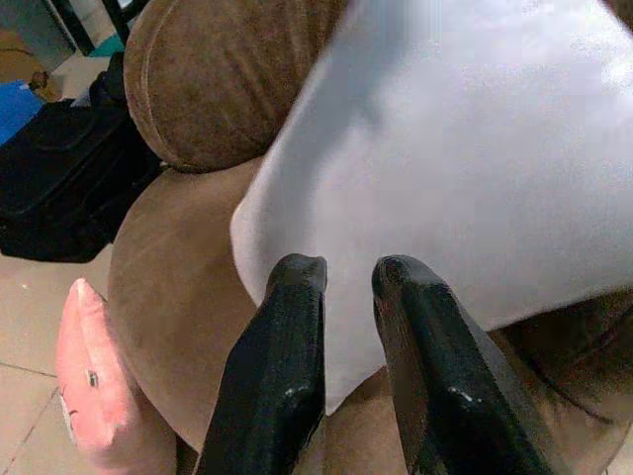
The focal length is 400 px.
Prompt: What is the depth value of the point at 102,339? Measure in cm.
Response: Approx. 58.6 cm

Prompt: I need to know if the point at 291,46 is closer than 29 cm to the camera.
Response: No

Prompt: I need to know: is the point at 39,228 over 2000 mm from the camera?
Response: No

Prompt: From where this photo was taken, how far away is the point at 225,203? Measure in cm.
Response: Approx. 65.0 cm

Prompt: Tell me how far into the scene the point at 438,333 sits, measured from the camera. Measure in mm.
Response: Approx. 65 mm

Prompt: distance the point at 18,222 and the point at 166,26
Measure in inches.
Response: Approx. 26.3 in

